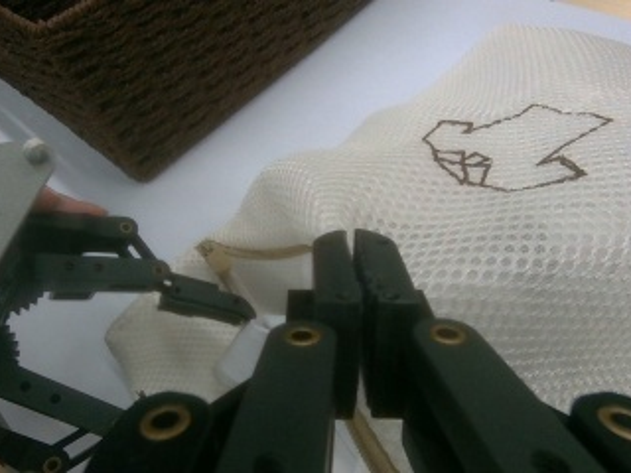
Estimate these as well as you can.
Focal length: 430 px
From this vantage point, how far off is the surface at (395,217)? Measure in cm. The camera is 16.7 centimeters from the surface at (395,217).
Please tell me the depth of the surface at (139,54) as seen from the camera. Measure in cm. Approximately 25.8 centimeters.
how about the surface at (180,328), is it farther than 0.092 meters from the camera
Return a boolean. true
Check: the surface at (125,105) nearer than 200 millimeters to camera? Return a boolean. false
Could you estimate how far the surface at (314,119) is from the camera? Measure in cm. 32.8 centimeters.
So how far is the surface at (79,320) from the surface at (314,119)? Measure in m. 0.214 meters or so.
